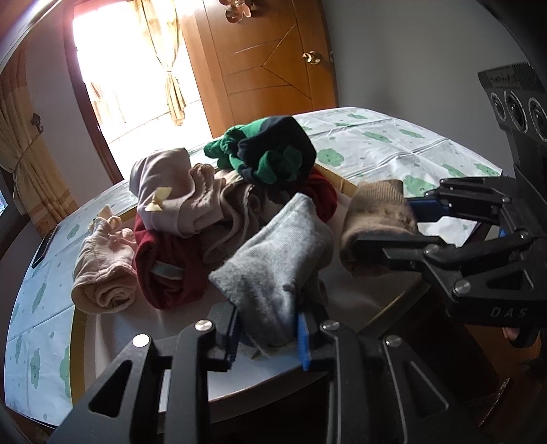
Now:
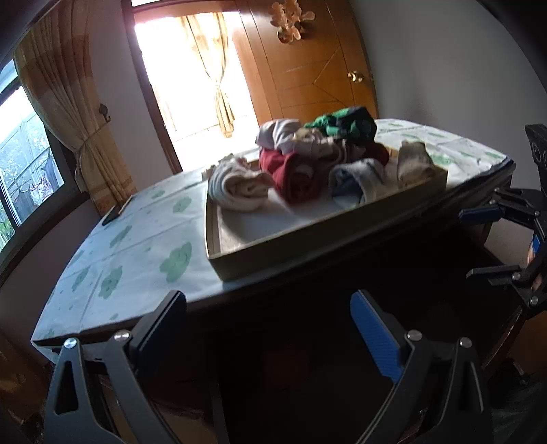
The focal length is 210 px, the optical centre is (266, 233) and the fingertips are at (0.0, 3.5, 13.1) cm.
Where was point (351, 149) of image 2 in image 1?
[263, 203]
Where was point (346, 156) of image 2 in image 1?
[250, 219]
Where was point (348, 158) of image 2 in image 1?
[255, 221]
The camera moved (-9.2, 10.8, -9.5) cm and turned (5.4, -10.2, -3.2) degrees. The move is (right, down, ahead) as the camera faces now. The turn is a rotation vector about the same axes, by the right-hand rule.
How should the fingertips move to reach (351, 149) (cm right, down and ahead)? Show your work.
Same point in image 1: (263, 203)
Lens distortion: too large to triangulate
Depth ~ 25.6 cm
Right of the camera ~ 11.8 cm
Down from the camera ~ -11.6 cm
Offset = (right, down, depth) - fingertips = (11.8, -11.6, 25.6) - (0.0, 3.5, 13.1) = (11.8, -15.1, 12.5) cm
Would closing now pinch that exact spot? no
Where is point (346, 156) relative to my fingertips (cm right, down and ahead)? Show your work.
Same point in image 1: (250, 219)
Lens distortion: too large to triangulate
Depth ~ 25.4 cm
Right of the camera ~ 10.8 cm
Down from the camera ~ -10.4 cm
Offset = (right, down, depth) - fingertips = (10.8, -10.4, 25.4) - (0.0, 3.5, 13.1) = (10.8, -13.9, 12.3) cm
Would closing now pinch that exact spot? no
